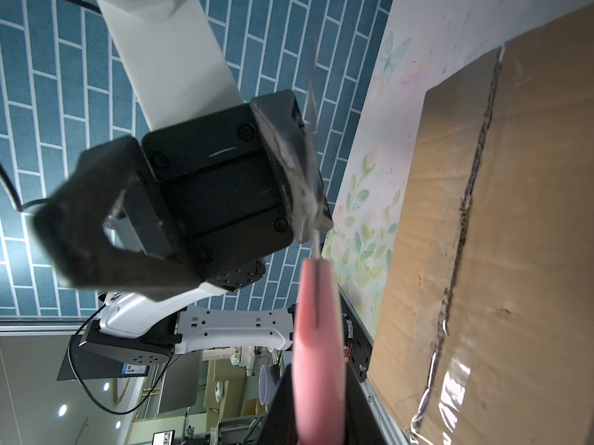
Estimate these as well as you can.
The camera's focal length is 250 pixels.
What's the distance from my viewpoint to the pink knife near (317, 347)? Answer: 7 centimeters
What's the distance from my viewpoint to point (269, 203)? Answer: 12 centimeters
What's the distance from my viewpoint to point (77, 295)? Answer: 70 centimeters
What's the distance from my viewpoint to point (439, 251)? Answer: 16 centimeters
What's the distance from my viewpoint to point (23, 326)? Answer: 68 centimeters
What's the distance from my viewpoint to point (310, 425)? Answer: 6 centimeters
